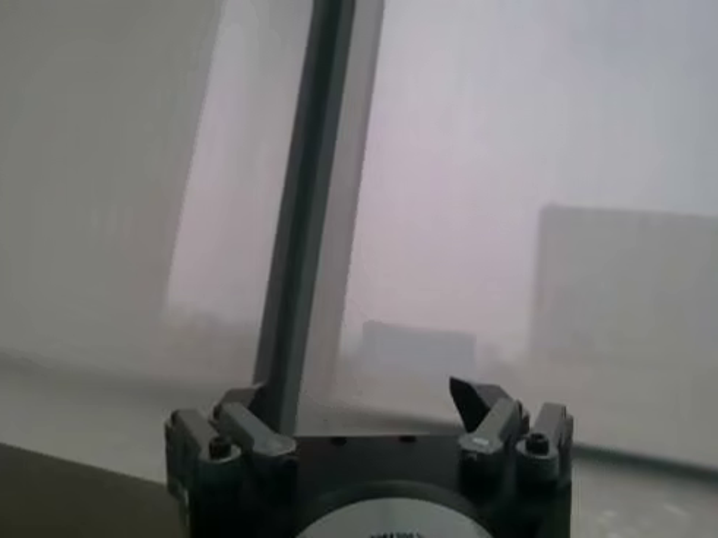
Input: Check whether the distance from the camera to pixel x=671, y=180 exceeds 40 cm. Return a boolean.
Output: true
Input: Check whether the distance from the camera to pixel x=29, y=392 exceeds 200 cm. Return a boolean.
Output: false
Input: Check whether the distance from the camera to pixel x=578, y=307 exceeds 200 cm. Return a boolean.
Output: false
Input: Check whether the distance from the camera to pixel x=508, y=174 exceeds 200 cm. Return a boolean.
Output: false
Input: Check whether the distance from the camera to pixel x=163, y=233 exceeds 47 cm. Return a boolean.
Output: true
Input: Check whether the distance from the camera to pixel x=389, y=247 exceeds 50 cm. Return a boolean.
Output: true
